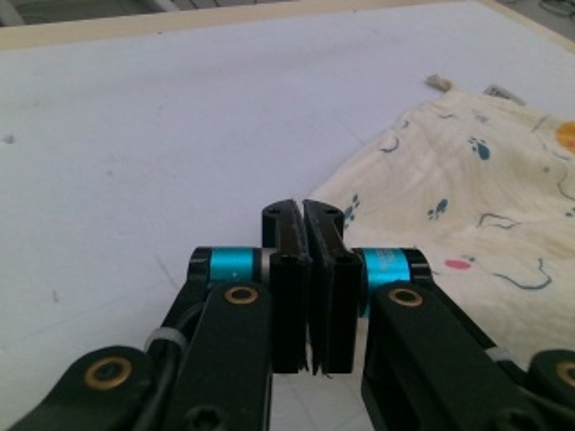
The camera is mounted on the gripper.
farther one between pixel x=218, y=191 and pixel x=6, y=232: Pixel x=218, y=191.
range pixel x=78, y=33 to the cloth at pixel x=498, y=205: 0.31 m.
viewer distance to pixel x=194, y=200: 0.20 m.
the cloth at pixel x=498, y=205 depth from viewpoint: 0.23 m.
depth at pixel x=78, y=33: 0.28 m.
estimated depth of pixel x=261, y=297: 0.07 m.
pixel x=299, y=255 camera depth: 0.08 m.
